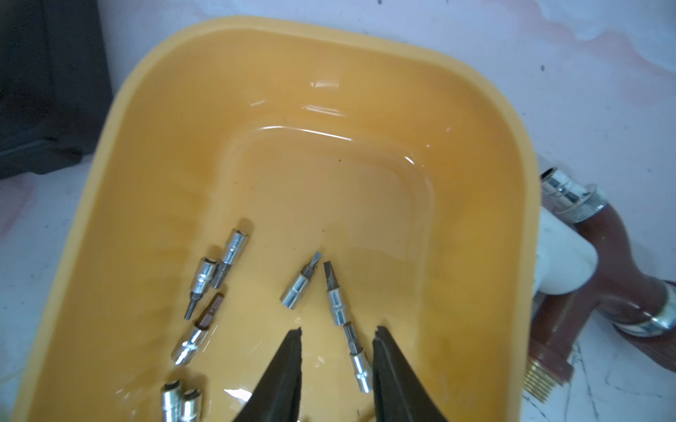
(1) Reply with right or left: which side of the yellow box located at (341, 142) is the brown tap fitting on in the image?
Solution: right
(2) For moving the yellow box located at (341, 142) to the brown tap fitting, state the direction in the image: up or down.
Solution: down
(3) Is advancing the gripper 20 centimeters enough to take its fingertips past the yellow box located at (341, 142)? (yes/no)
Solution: yes
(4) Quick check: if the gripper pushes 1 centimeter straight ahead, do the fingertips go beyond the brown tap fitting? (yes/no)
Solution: no
